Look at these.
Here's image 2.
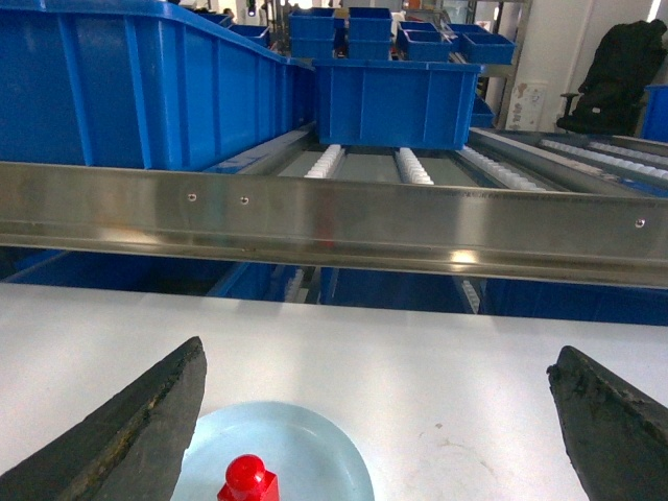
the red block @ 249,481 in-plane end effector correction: Left by 0.071 m, down by 0.193 m
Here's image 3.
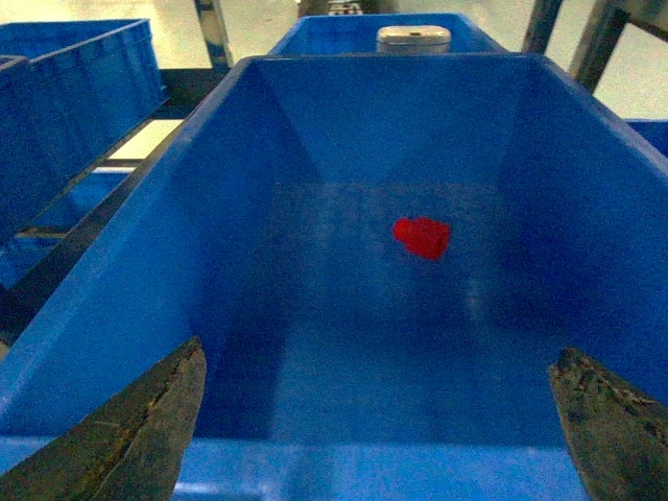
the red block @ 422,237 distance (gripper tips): 0.366 m
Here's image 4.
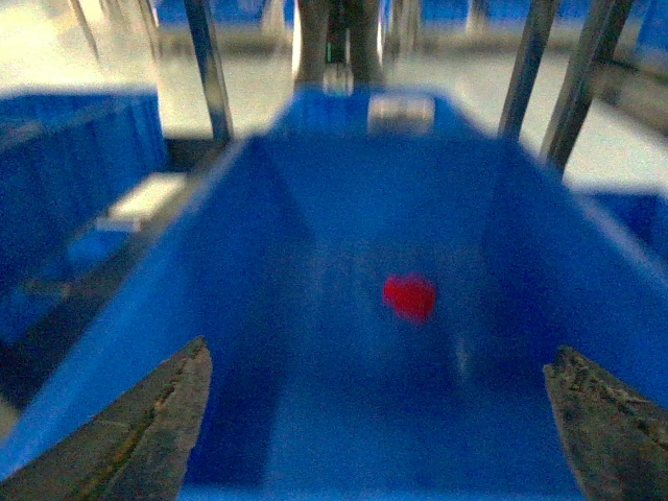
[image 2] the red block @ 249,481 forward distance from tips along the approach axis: 0.085 m
